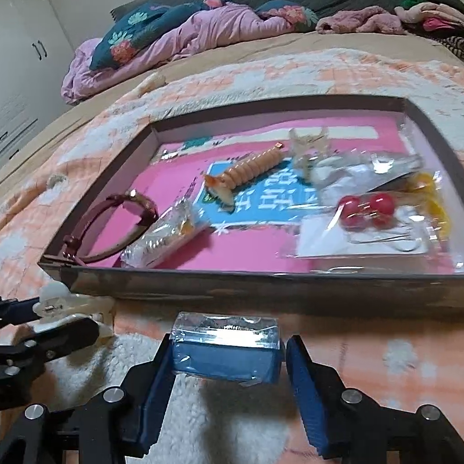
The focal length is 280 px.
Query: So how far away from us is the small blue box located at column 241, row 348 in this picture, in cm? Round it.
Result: About 10 centimeters.
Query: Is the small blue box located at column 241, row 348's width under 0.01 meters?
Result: No.
